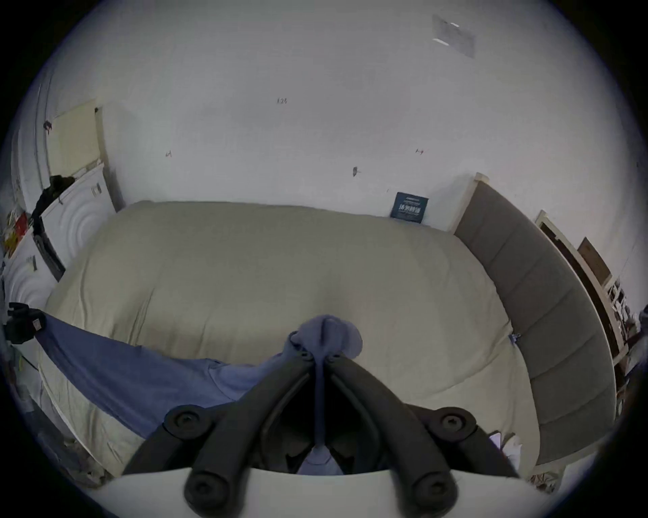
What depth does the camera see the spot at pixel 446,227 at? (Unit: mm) Roughly 921 mm.
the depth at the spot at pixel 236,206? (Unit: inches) Roughly 32 in.
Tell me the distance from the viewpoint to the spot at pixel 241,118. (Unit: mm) Roughly 619 mm.
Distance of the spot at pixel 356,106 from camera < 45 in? Yes.
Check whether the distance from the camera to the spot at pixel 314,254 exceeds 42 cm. Yes.
